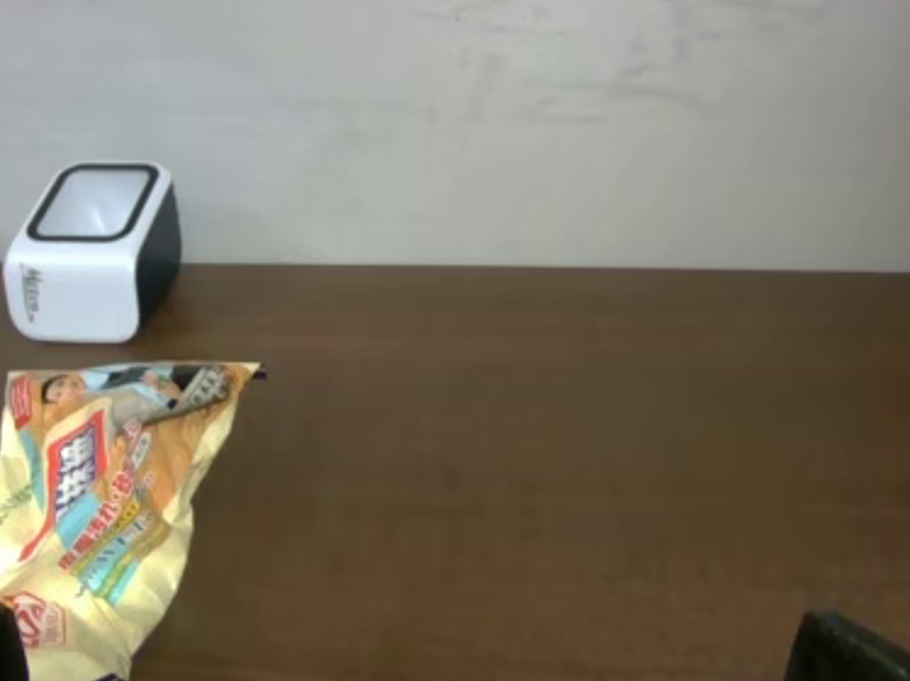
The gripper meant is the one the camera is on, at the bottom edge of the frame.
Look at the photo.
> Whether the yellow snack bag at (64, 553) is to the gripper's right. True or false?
false
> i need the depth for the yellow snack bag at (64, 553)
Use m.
0.309 meters
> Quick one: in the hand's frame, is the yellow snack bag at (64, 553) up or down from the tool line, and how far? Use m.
0.127 meters down
